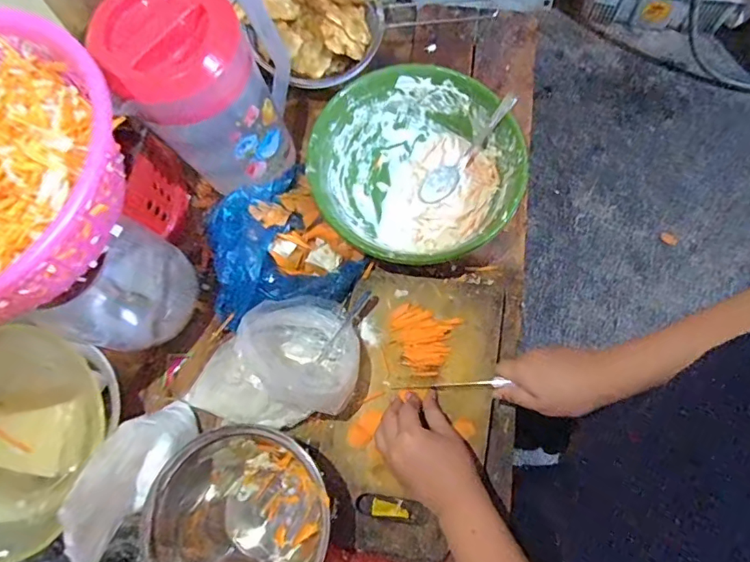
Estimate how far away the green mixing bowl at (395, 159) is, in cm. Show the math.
Endpoints: (304, 163), (529, 163)
Physical span ~ 27.1 cm
Span in pixels = 529 - 304 = 225 px
Focal length ~ 500 px
Depth = focal length * physical span / span in pixels = 500 * 27.1 / 225 = 60.2 cm
